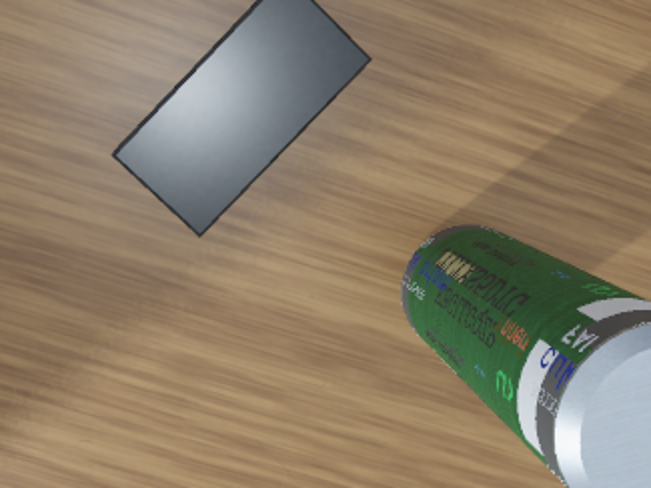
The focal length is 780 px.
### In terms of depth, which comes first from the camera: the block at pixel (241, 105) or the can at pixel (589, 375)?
the can

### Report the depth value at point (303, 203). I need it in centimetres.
31.2 cm

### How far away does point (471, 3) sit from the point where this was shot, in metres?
0.308 m

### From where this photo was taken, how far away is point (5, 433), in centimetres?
30.7 cm

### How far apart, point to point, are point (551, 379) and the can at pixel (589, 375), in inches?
0.4 in

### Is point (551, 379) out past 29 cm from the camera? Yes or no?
no

